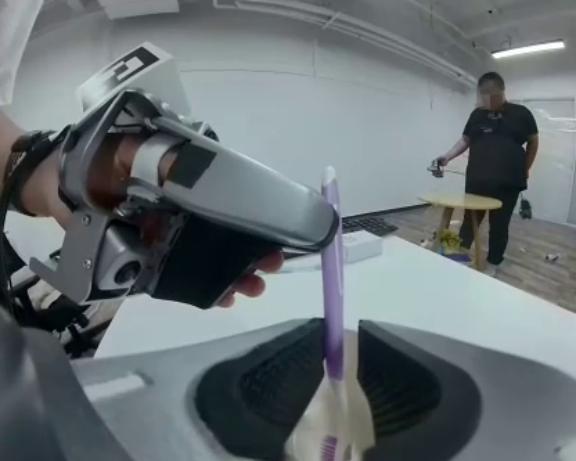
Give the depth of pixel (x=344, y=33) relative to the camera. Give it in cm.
~220.3 centimeters
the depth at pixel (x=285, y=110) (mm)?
~2435 millimeters
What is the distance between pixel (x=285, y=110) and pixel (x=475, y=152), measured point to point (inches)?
~86.1 inches
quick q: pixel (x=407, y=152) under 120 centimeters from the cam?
no
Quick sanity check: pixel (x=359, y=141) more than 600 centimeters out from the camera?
no
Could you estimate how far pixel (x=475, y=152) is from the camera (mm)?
~1072 millimeters
